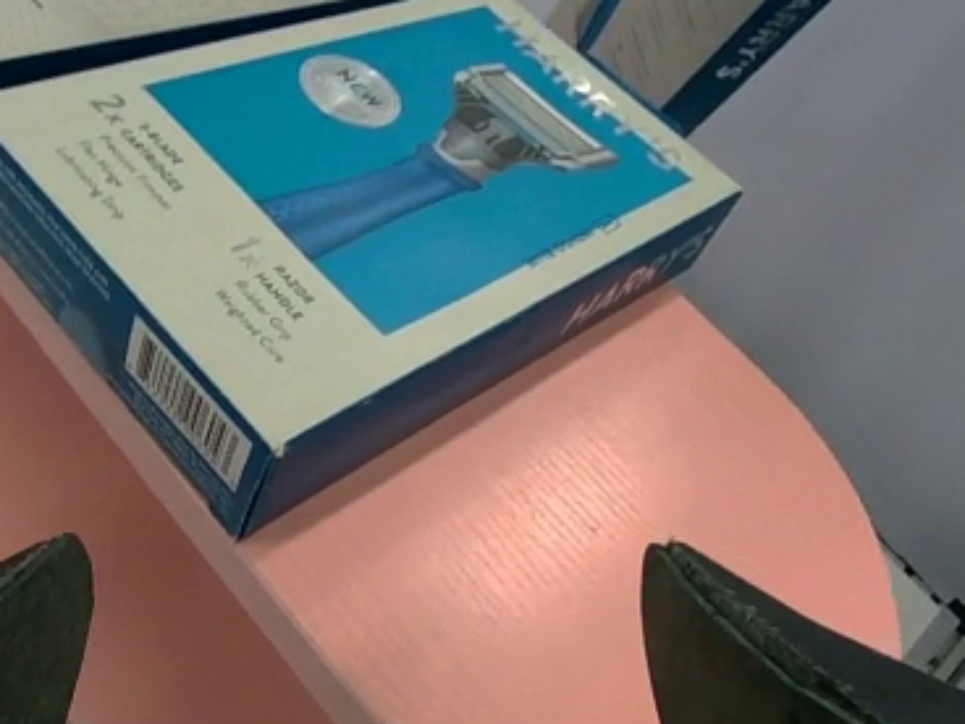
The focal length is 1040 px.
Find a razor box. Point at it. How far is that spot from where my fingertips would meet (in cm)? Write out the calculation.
Where the fingertips would meet: pixel (368, 558), depth ~ 14.9 cm
Razor box: pixel (308, 232), depth ~ 23.5 cm
Forward = object depth - fingertip depth = 23.5 - 14.9 = 8.6 cm
Right of the fingertips ~ -1.7 cm
Down from the fingertips ~ -6.4 cm
Total distance = sqrt(forward**2 + right**2 + down**2) = sqrt(8.6**2 + (-1.7)**2 + (-6.4)**2) = 10.9 cm
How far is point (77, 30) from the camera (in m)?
0.25
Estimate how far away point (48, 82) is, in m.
0.24
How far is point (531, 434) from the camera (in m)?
0.27
